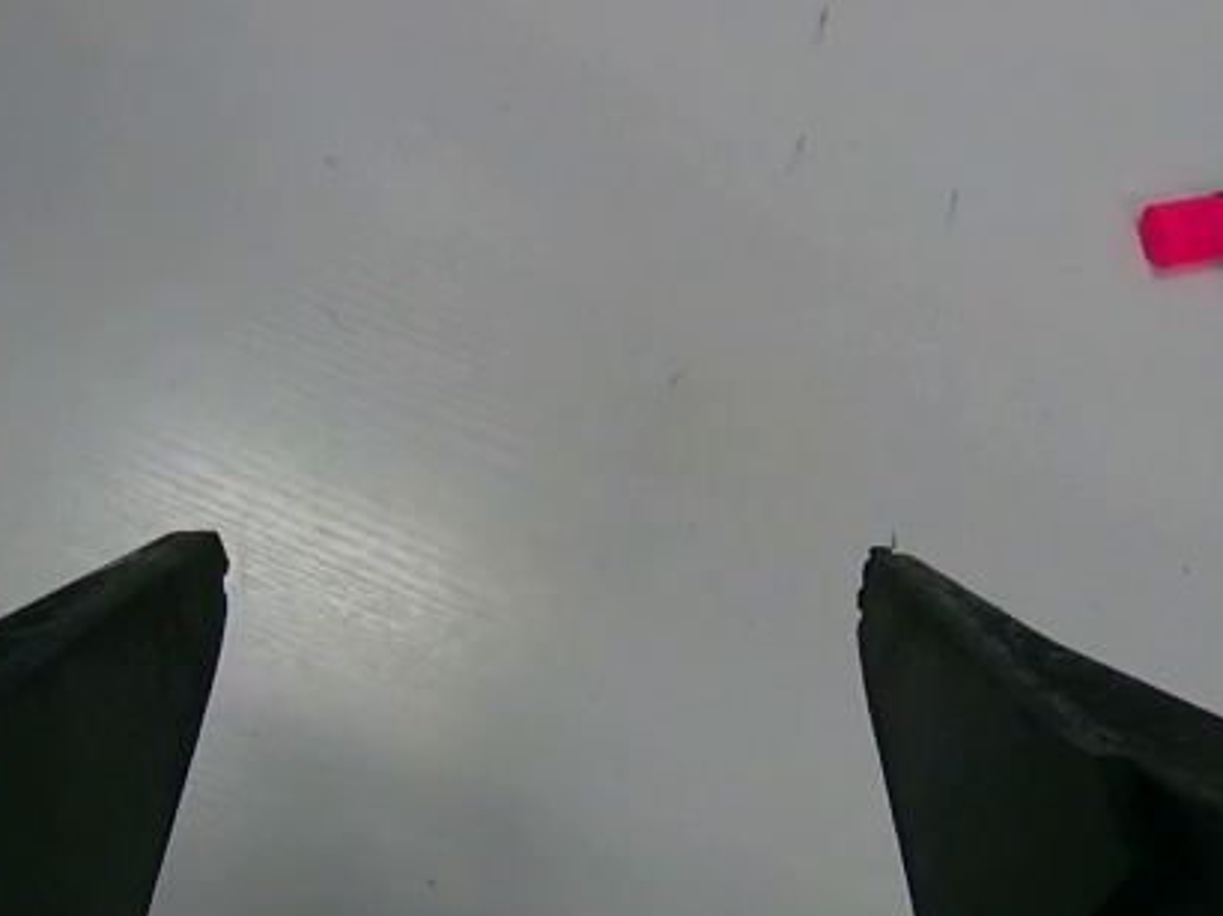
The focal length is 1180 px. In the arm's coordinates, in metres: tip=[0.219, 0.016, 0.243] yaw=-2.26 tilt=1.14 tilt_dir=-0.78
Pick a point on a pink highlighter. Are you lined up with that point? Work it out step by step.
Pink highlighter: pixel (1209, 231)
Going straight down, the gripper lands at: (414, 663)
Offset right in the image ≈ 0.292 m
Offset up in the image ≈ 0.167 m
Image right, in the arm's axes = (cos(yaw), sin(yaw)) = (cos(-2.26), sin(-2.26)) = (-0.636, -0.772)
Image up, in the arm's axes = (-sin(yaw), cos(yaw)) = (0.772, -0.636)
Move = offset right × image right + offset up × image up = 0.292 × (-0.636, -0.772) + 0.167 × (0.772, -0.636) = (-0.057, -0.332) m
Target = tip + move = (0.219, 0.016) + (-0.057, -0.332) = (0.162, -0.316) m
Length of the move = √((-0.057)² + (-0.332)²) = 0.337 m
Lined up (within 0.02 m)? 0.337 ≥ 0.02, so no
